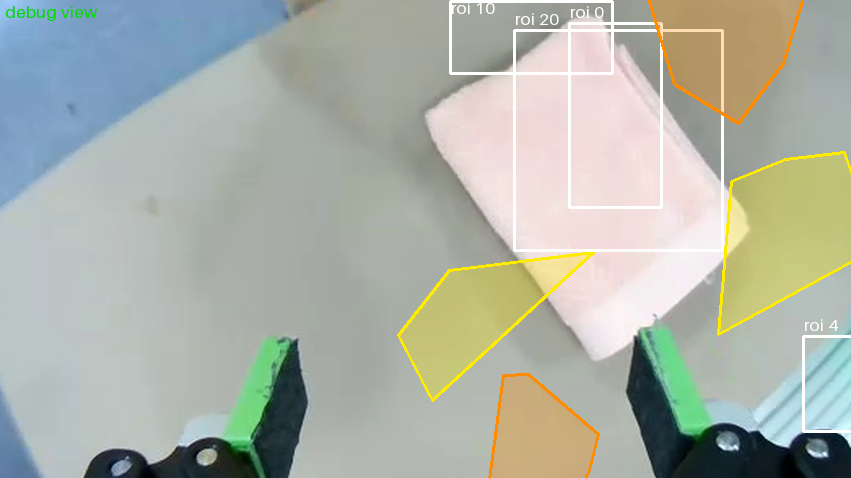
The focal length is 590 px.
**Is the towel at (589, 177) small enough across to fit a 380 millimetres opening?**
yes

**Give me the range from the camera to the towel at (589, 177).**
498 millimetres

